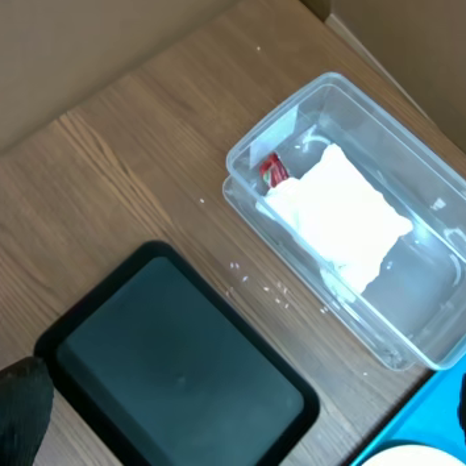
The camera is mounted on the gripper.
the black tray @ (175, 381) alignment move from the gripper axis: left by 93 millimetres, down by 291 millimetres
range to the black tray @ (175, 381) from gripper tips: 419 millimetres
